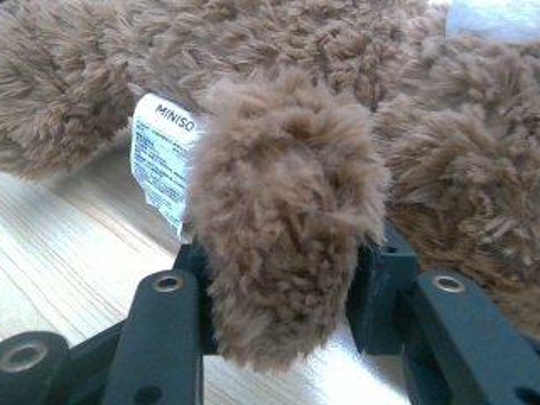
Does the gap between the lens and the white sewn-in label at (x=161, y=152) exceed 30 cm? no
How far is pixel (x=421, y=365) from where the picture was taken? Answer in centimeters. 6.7 cm
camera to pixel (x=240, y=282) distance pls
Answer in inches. 2.8 in
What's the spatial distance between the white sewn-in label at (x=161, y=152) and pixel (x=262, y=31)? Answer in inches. 2.4 in
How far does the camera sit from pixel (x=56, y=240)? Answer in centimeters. 19.3 cm
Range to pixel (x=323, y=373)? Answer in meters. 0.146 m
